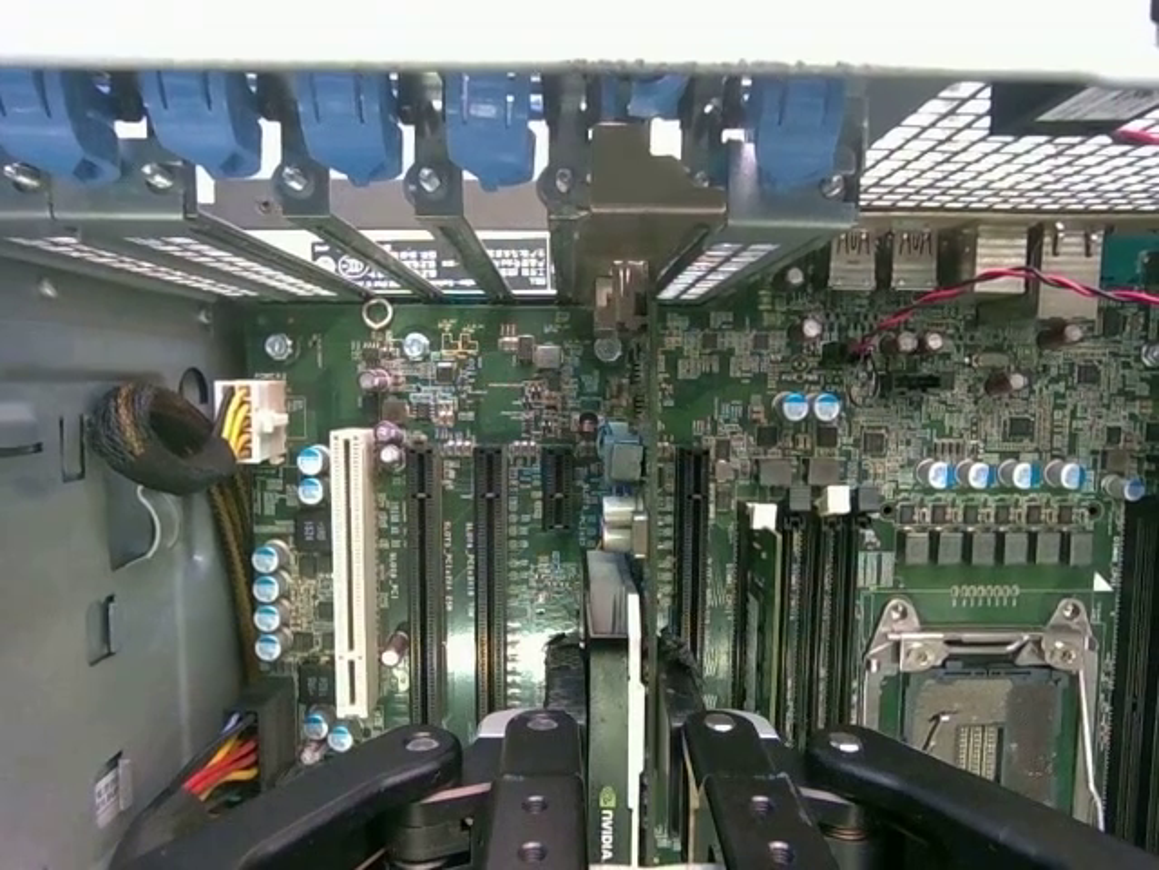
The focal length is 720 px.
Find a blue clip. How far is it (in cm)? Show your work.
Position in the image: (491, 120)
Edge pixels: (446, 131), (531, 131)
Span in pixels = 531 - 446 = 85 px
Real span ≈ 1.1 cm
Distance = focal length * real span / span in pixels = 720 * 1.1 / 85 = 9.3 cm
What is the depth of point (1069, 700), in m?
0.227
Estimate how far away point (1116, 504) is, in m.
0.223
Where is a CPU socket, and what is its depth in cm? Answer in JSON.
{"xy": [980, 698], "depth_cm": 22.6}
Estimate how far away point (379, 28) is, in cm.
6.7
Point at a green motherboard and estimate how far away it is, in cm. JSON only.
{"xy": [852, 417], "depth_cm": 22.0}
